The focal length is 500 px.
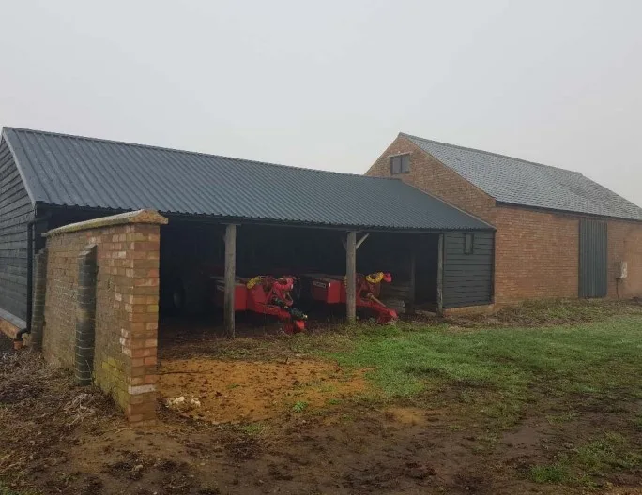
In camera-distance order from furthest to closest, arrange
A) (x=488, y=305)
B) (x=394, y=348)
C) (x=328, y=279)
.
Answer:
(x=488, y=305), (x=328, y=279), (x=394, y=348)

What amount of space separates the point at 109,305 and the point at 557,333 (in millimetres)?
10546

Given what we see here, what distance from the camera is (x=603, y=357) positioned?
29.8ft

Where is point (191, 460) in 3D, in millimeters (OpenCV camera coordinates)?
(-1096, 1813, 4207)

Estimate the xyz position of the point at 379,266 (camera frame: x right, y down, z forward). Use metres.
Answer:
(2.04, 0.67, 17.20)

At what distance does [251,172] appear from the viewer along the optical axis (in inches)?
586

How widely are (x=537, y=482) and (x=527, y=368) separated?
4.47m

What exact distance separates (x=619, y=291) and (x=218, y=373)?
65.3 feet

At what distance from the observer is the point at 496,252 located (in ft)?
54.2

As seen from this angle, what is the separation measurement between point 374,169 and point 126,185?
13.0 m

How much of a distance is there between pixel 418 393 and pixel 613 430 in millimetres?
2293

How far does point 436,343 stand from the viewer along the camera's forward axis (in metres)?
10.4

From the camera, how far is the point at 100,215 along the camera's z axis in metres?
9.87

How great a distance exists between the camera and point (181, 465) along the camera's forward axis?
407 cm

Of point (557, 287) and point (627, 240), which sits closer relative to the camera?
point (557, 287)

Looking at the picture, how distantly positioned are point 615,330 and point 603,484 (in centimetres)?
1008

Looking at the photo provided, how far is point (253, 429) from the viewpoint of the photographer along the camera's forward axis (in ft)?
16.9

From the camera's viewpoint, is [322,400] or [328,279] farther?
[328,279]

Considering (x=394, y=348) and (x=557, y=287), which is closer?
(x=394, y=348)

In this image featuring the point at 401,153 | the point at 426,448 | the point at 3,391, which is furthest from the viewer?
the point at 401,153

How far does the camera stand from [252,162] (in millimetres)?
15961

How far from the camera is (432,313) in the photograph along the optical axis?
50.1 ft

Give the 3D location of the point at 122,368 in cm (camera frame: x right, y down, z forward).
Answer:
(-206, 126, 514)
